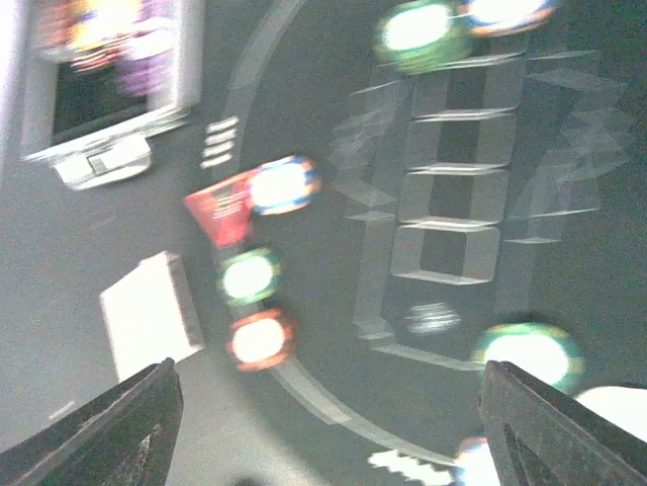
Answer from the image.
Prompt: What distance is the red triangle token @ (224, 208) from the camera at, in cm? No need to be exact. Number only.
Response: 33

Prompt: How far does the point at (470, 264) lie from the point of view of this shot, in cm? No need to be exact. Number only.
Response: 24

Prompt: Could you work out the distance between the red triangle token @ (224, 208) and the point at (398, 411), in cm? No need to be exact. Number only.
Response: 20

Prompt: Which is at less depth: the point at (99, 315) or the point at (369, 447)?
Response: point at (369, 447)

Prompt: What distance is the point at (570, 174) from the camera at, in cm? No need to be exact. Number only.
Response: 22

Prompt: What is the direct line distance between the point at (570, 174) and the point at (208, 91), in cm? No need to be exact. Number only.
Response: 30

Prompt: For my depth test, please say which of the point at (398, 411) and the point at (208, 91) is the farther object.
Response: point at (208, 91)

